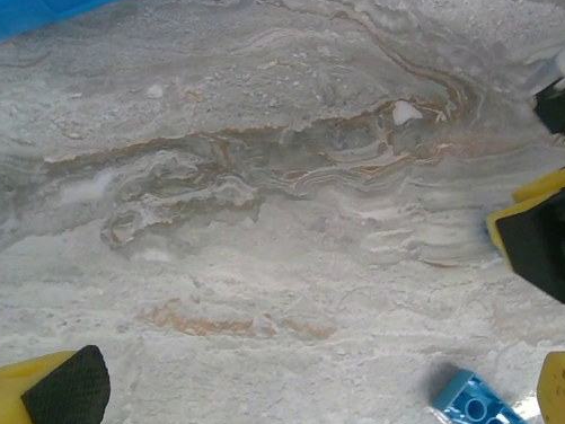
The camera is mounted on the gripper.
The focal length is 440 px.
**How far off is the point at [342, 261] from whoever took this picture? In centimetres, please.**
29.5cm

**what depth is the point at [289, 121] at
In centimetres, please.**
31.5cm

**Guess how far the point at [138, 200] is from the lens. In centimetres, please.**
30.0cm

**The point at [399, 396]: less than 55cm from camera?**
yes

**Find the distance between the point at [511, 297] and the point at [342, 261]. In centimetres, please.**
12.0cm

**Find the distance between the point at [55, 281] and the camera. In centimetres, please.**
28.8cm

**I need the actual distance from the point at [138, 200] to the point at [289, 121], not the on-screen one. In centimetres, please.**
11.6cm

